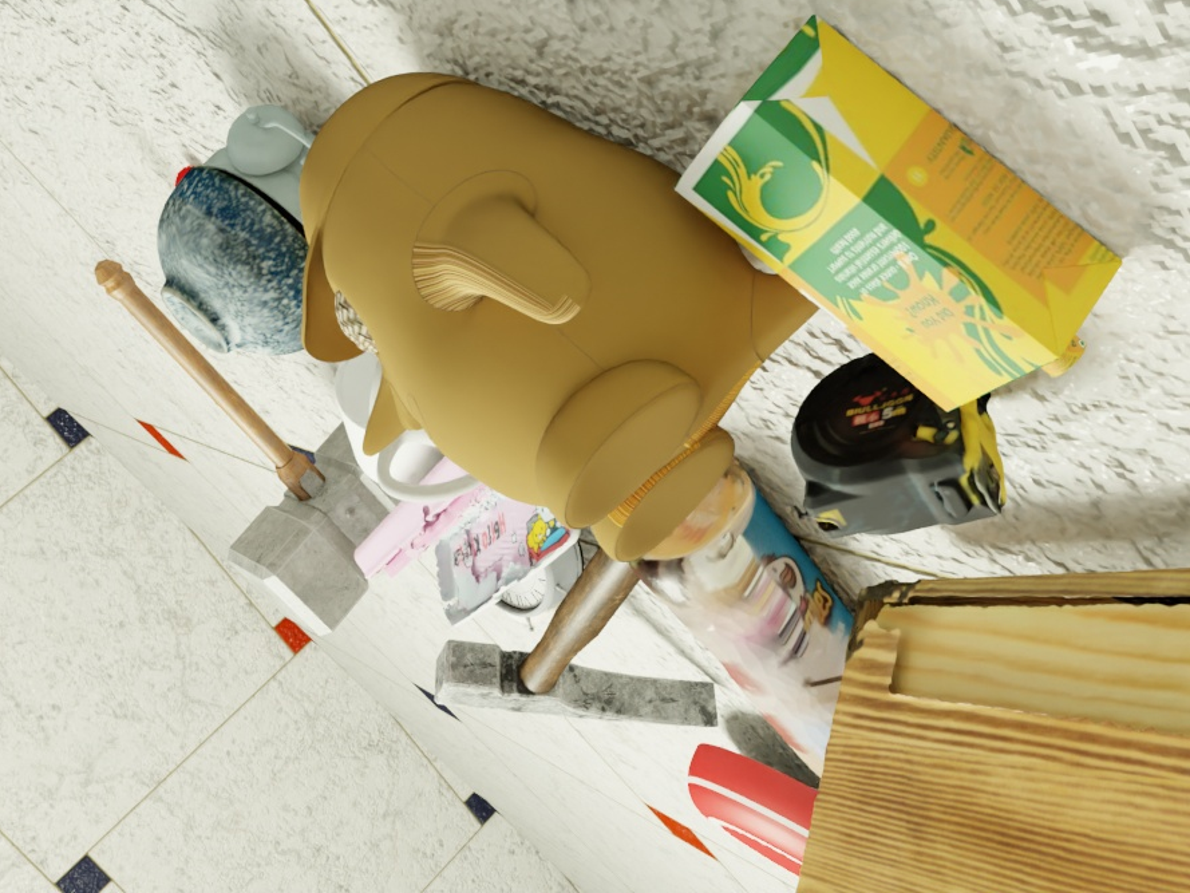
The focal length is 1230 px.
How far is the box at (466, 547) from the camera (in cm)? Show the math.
Edges: (389, 511), (548, 594)
Actual span across the line of sight ≈ 11.7 cm
Span in the image = √((548 − 389)² + (594 − 511)²) = 179 px
Depth = focal length × actual span ÷ span in the image = 1230 × 11.7 ÷ 179 = 80.4 cm
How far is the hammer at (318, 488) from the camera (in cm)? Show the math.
Edges: (105, 260), (328, 632)
Actual span across the line of sight ≈ 32.4 cm
Span in the image = √((328 − 105)² + (632 − 260)²) = 434 px
Depth = focal length × actual span ÷ span in the image = 1230 × 32.4 ÷ 434 = 91.8 cm
